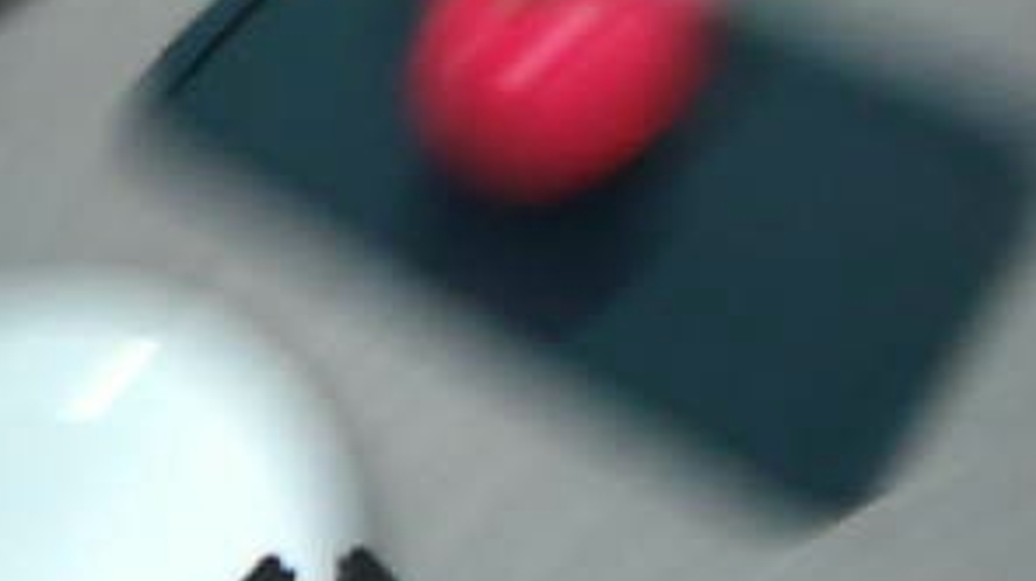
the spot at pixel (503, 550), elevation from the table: 0.0 cm
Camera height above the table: 39.9 cm
